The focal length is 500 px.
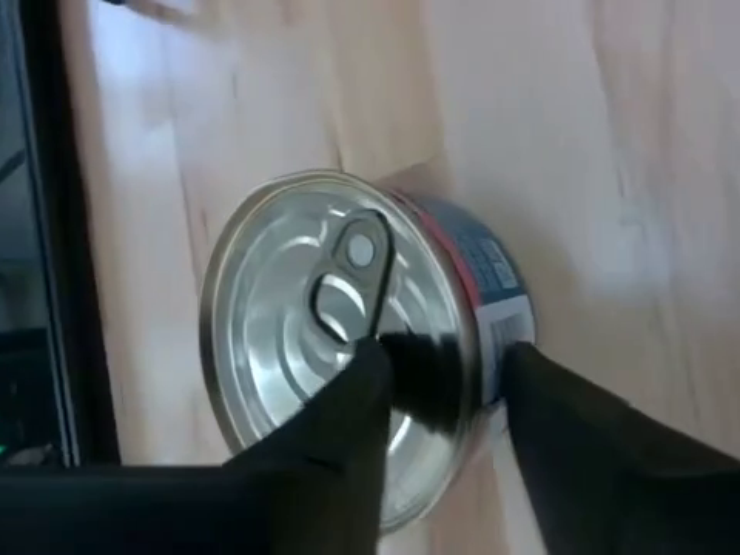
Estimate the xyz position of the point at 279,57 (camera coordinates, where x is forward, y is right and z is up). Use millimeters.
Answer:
(167, -30, 73)

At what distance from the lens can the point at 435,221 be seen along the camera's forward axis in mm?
110

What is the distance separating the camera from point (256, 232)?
0.124m

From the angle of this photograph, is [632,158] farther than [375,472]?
Yes

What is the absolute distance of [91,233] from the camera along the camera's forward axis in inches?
10.05

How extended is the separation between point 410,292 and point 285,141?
9.0 cm

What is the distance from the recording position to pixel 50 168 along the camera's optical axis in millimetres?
267

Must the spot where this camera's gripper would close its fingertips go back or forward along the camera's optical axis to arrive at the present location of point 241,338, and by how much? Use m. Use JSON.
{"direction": "forward", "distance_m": 0.021}

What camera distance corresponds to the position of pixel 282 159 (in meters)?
0.170

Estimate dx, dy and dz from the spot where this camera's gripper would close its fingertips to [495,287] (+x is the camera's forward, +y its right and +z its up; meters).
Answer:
(0.000, 0.011, 0.018)

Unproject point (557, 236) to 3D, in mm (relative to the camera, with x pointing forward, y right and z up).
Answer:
(117, 45, 10)

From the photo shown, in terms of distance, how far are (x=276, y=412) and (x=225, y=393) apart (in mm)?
16

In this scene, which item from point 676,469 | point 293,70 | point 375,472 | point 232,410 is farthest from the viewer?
point 293,70

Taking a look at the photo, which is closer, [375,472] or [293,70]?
[375,472]

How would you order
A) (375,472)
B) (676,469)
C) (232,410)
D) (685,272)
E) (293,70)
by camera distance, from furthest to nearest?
(293,70)
(232,410)
(685,272)
(375,472)
(676,469)

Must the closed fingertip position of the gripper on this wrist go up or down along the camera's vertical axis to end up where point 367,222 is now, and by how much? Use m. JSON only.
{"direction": "up", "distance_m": 0.032}

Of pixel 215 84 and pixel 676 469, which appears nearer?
pixel 676 469

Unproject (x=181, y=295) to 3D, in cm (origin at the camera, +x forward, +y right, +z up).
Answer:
(21.3, -7.9, -0.7)

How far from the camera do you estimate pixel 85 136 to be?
25.1 cm

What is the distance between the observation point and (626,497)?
56mm

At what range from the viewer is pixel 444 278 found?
9.9 cm

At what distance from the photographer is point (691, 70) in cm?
9.8

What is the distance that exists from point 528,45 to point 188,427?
196 mm

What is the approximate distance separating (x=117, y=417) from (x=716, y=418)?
0.845ft

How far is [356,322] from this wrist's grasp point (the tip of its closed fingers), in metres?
0.022

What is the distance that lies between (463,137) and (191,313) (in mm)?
136

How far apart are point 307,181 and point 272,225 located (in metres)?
0.015
